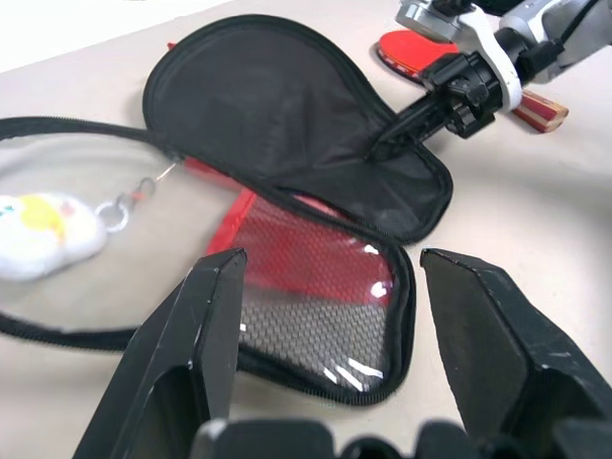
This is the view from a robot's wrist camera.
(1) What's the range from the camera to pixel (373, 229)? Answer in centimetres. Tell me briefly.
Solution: Pixel (373, 229) appears at a camera distance of 26.1cm.
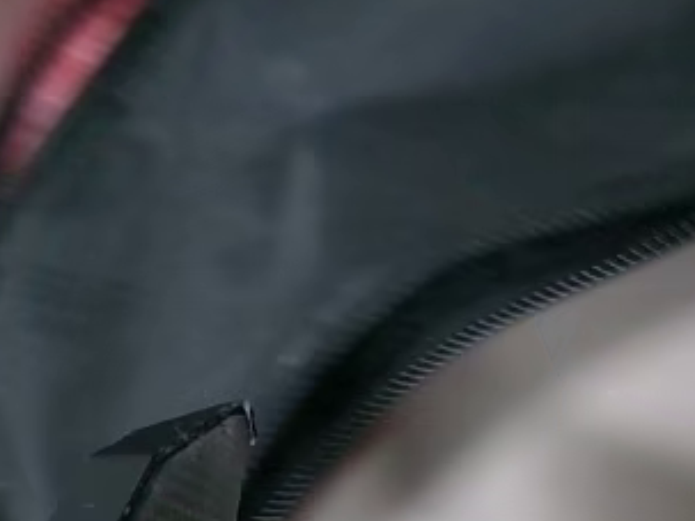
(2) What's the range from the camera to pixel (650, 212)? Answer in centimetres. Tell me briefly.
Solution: Pixel (650, 212) appears at a camera distance of 10.9cm.
